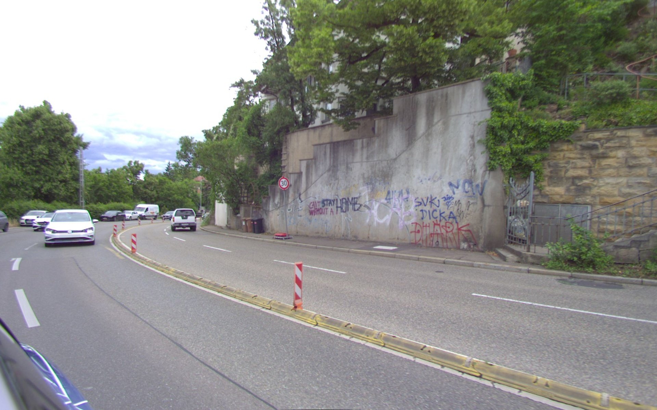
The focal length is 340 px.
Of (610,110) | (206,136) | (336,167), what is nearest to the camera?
(610,110)

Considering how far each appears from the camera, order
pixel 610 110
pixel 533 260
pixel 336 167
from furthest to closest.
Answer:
pixel 336 167 → pixel 610 110 → pixel 533 260

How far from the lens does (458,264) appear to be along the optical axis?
31.1 feet

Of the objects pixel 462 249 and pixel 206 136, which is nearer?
pixel 462 249

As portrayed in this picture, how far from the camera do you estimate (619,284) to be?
7.12m

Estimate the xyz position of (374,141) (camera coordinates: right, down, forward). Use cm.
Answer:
(207, -245, 1371)

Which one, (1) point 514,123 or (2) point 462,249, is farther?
(2) point 462,249

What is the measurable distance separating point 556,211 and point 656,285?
338cm

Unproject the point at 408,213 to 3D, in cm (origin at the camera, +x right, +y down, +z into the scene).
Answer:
(312, 33, 1250)

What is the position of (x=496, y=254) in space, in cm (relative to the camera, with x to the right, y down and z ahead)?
(515, 148, 1019)

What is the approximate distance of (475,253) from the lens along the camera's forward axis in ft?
34.3

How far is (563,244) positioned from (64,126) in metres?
50.8

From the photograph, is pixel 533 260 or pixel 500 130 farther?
pixel 500 130

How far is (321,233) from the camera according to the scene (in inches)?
638

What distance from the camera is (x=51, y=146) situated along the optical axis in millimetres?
40958

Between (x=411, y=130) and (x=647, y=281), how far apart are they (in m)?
7.63

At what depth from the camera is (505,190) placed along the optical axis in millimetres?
10381

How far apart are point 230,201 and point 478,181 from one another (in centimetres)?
1779

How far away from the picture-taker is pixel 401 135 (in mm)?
12676

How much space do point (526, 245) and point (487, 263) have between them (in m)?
1.16

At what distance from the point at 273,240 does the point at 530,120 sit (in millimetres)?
11858

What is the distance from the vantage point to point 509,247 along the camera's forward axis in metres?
9.96

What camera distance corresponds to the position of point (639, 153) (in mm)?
8915
